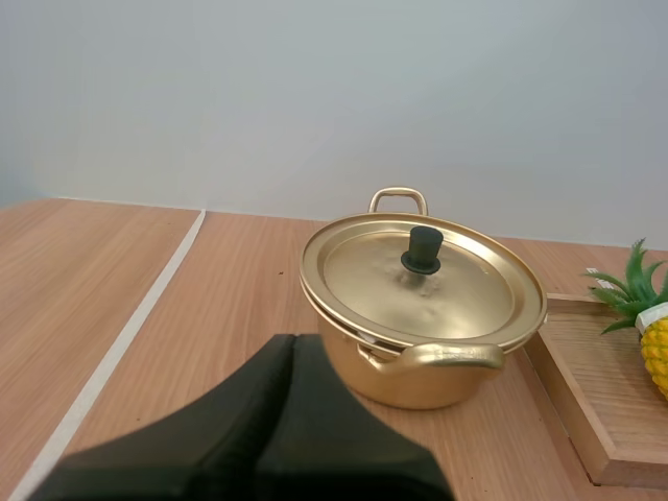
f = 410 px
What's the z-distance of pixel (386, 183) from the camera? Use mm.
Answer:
476 millimeters, roughly.
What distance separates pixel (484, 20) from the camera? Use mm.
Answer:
384 millimeters from the camera.
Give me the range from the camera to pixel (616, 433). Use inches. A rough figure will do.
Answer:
It's 10 inches away.
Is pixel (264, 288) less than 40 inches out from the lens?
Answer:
Yes.
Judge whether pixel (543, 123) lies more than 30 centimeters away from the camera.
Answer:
Yes.
